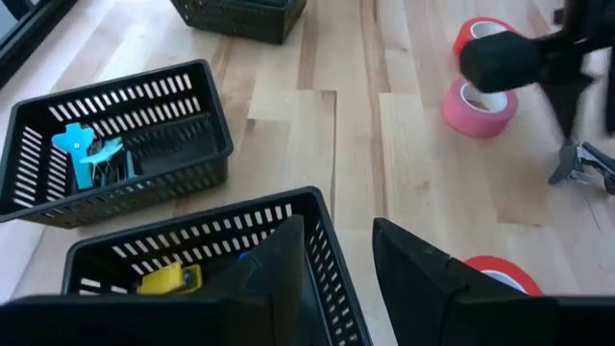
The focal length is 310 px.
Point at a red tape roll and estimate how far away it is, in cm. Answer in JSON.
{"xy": [492, 265], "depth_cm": 21.0}
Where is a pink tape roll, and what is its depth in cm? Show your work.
Location: (479, 113)
Edge pixels: (444, 101), (509, 119)
Size in the image = sqrt((509 - 444)^2 + (119 - 101)^2) = 67 px
Physical size: about 5.8 cm
Depth = focal length * physical size / size in the image = 310 * 5.8 / 67 = 26.8 cm
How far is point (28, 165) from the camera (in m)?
0.229
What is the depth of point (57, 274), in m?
0.227
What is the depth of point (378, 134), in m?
0.295
